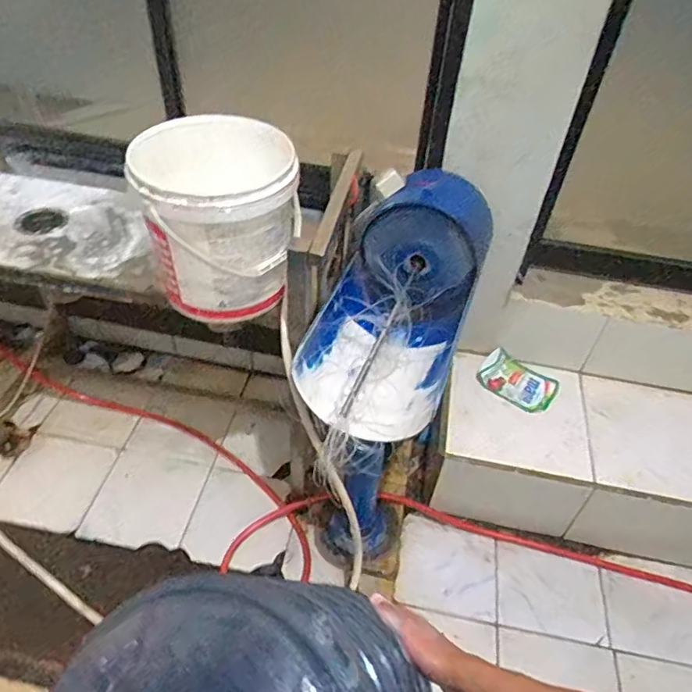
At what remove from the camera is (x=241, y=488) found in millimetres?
1674

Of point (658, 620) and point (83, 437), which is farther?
point (83, 437)

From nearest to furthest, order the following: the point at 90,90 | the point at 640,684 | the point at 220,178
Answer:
the point at 220,178, the point at 640,684, the point at 90,90

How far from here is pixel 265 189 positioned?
3.089 feet

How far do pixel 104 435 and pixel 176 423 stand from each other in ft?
0.741

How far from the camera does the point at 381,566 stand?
1.437m

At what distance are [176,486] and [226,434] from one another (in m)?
0.214

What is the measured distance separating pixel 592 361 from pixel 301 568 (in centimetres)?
105.0

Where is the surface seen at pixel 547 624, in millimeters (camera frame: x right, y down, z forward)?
(532, 736, 1454)

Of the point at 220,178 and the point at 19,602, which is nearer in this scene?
the point at 220,178

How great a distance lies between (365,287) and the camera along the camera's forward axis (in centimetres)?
124.9

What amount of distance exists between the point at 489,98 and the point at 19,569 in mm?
1690

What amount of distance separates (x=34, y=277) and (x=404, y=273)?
0.856m

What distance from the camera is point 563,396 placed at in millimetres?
1593

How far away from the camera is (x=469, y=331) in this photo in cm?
175.9

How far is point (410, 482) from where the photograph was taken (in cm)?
175.8

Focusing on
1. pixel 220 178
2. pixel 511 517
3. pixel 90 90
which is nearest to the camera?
pixel 220 178

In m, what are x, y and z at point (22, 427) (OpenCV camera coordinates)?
(-1.024, 0.258, 1.740)

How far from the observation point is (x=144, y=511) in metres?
1.639

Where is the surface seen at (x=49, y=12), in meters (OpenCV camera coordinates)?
(-0.723, -0.814, 1.341)

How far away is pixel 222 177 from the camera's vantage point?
3.284 ft

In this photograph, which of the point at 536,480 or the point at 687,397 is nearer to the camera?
the point at 536,480

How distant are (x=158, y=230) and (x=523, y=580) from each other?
1298 mm
